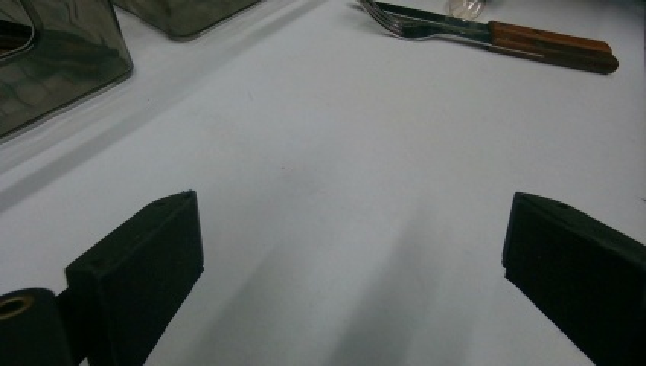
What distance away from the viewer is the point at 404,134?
17.6cm

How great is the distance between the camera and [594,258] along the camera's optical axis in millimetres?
63

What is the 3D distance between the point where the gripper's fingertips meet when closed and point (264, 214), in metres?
0.04

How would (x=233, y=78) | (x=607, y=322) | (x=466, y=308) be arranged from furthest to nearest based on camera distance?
1. (x=233, y=78)
2. (x=466, y=308)
3. (x=607, y=322)

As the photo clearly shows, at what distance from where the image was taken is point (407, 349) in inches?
4.51

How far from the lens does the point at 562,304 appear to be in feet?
0.23

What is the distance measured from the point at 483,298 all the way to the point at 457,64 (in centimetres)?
16.0

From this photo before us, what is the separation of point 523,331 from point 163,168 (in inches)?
6.26

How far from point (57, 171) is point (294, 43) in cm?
14.6

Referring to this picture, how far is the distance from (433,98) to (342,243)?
0.12m

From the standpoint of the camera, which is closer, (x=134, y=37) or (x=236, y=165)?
(x=236, y=165)

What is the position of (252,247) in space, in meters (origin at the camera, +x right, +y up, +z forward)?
(-0.027, -0.025, 0.128)

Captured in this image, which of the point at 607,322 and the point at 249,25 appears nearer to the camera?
the point at 607,322

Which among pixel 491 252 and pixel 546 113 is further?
pixel 546 113

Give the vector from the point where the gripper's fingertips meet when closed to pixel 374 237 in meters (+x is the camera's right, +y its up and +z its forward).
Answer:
(0.011, -0.016, 0.026)

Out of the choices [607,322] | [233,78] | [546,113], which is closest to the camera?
[607,322]

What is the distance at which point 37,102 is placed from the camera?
14.1 centimetres

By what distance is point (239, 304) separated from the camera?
4.53 inches

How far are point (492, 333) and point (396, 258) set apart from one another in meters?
0.04

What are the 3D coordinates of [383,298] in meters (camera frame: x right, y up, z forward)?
(0.023, -0.044, 0.124)

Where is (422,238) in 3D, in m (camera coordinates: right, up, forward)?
(0.043, -0.024, 0.141)

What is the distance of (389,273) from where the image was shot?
5.11 inches

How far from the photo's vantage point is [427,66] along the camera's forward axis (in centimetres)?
21.7

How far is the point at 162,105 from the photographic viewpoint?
16.3cm

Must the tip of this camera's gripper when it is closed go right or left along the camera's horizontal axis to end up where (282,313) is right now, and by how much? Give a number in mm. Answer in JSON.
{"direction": "left", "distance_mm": 24}

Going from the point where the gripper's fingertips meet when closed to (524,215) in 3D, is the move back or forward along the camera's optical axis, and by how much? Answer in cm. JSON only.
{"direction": "back", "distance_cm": 3.2}

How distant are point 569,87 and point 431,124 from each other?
0.12 metres
